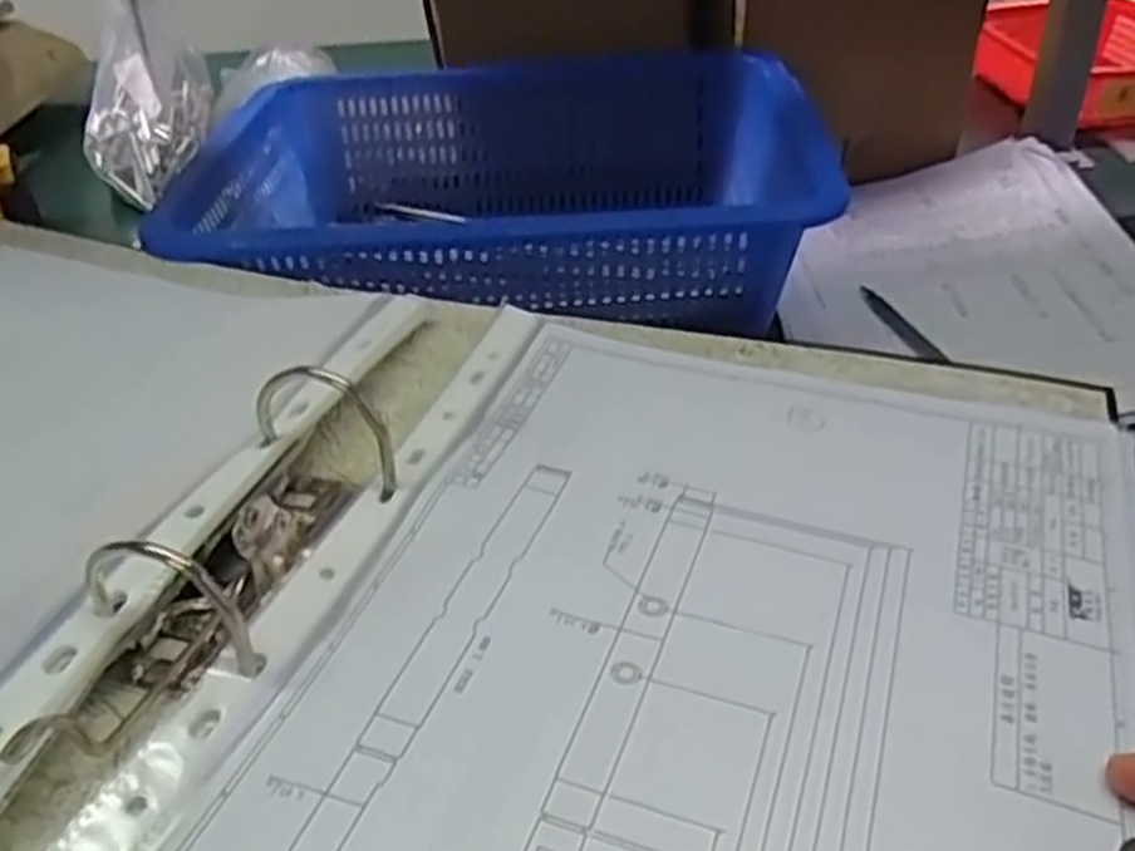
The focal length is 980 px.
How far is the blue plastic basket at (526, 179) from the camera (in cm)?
60.0
